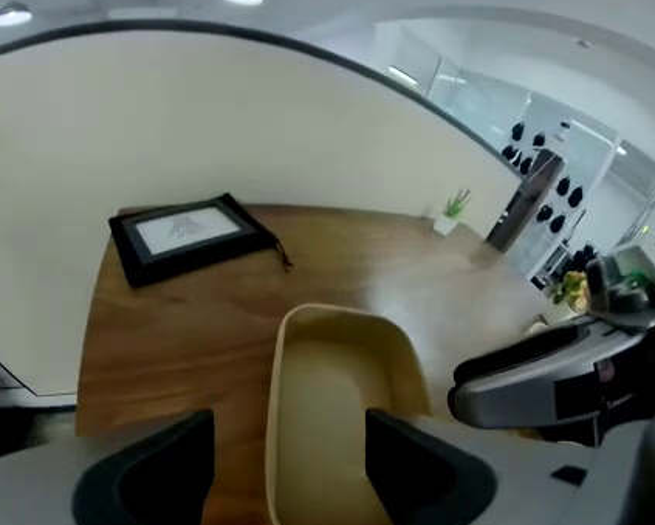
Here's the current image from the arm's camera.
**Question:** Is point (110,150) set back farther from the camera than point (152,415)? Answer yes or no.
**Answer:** yes

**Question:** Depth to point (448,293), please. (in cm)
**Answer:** Maybe 37.4 cm.

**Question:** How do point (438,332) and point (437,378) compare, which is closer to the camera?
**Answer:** Point (437,378), I think.

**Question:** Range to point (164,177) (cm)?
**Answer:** I'd estimate 29.5 cm.

